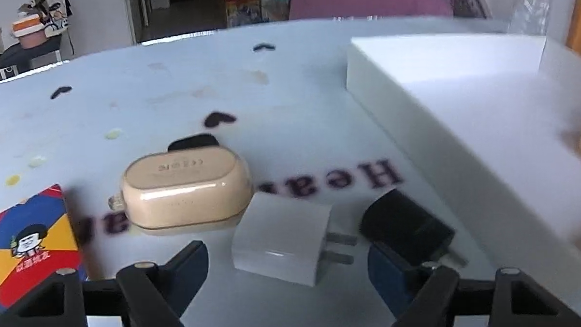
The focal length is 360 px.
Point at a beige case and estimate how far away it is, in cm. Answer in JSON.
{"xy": [198, 185], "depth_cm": 17.3}
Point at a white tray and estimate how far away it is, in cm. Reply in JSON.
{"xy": [491, 115], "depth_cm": 28.5}
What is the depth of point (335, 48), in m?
0.41
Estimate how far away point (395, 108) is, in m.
0.24
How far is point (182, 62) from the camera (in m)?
0.39
